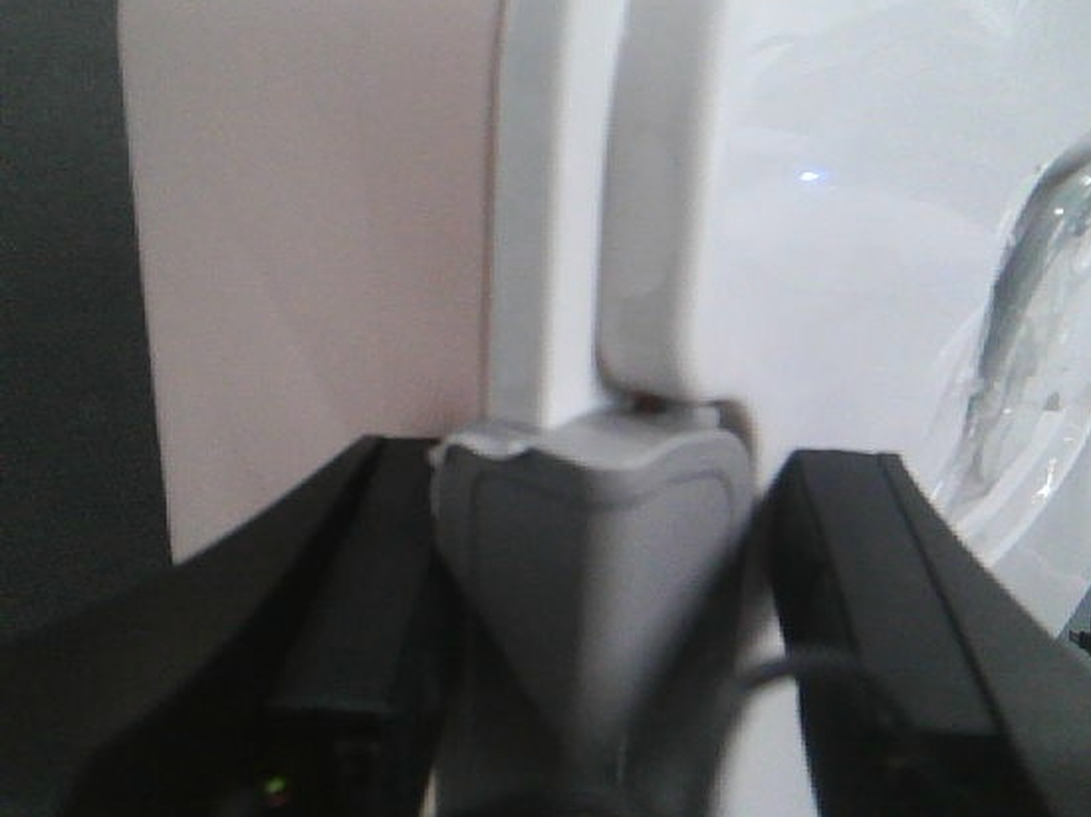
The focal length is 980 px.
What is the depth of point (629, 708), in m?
0.10
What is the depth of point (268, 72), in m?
0.10
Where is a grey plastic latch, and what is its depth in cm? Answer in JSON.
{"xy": [588, 532], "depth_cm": 8.9}
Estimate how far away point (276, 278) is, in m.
0.11
